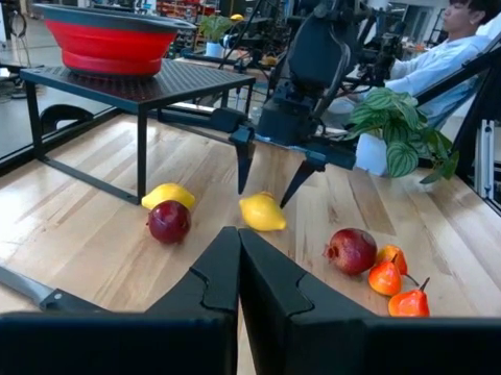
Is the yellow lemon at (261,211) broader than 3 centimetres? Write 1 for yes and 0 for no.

1

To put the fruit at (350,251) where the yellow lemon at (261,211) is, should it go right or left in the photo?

left

